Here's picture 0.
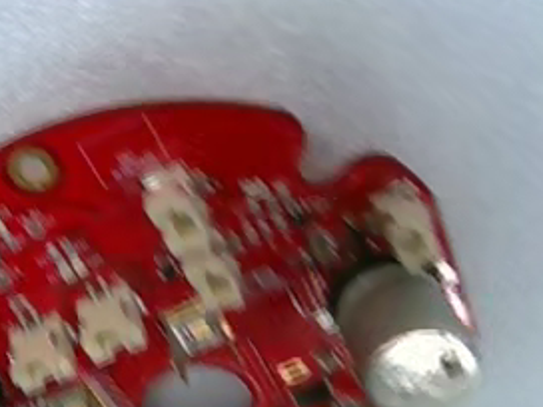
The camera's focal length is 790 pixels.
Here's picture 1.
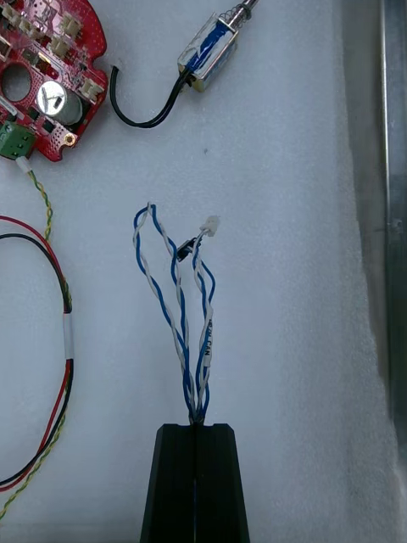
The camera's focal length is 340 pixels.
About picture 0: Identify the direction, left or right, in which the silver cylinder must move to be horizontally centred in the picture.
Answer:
Left
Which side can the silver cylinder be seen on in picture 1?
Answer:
Left
